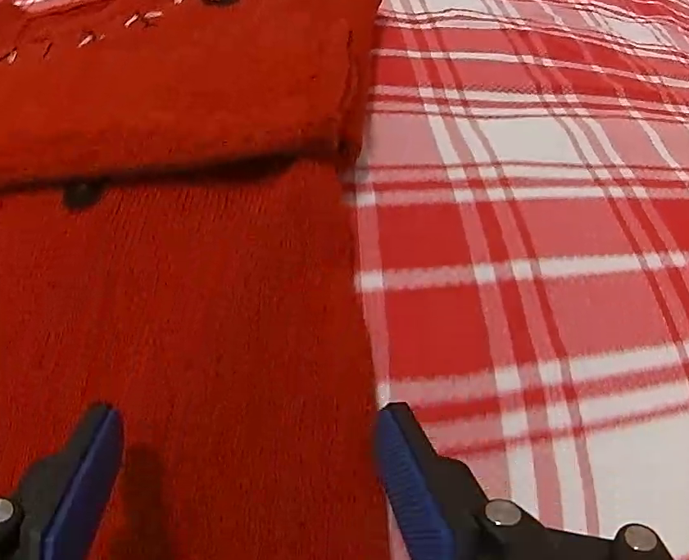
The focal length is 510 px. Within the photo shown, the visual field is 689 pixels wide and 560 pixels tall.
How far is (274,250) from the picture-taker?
161 millimetres

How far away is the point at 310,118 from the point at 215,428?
115 mm

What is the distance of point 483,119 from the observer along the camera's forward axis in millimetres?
234

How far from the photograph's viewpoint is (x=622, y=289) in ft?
0.533

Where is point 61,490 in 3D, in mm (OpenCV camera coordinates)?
(-48, 38, 72)

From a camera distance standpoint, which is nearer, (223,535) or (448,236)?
(223,535)

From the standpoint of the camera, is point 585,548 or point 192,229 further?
point 192,229

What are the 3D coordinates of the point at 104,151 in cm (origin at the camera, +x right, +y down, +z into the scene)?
(-9.5, -5.3, 18.1)

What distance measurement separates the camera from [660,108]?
256 millimetres

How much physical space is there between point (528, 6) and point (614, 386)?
0.316m

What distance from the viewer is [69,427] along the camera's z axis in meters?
0.122

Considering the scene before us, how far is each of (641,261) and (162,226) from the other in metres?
0.182

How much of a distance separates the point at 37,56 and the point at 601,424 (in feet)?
1.179

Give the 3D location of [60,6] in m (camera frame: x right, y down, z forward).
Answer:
(-0.216, -0.223, 0.311)

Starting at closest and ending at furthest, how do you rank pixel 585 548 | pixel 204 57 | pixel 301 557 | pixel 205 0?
pixel 585 548, pixel 301 557, pixel 204 57, pixel 205 0

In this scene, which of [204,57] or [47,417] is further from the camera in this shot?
[204,57]

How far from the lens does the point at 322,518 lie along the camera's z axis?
0.110 m

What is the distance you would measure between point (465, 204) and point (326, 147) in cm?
5.8

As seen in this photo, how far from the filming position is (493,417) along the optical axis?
133mm

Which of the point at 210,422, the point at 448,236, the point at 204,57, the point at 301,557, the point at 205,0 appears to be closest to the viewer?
the point at 301,557

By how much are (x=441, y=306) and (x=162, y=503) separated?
0.101 metres

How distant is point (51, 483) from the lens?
0.073 metres

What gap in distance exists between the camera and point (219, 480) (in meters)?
0.116
